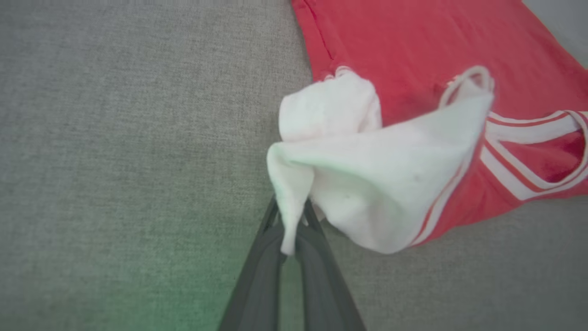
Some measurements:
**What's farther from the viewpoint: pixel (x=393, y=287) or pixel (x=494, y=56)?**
pixel (x=494, y=56)

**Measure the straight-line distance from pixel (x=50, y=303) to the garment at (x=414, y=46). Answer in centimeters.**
around 23.9 centimeters

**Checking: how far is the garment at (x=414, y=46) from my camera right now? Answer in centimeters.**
around 15.9 centimeters

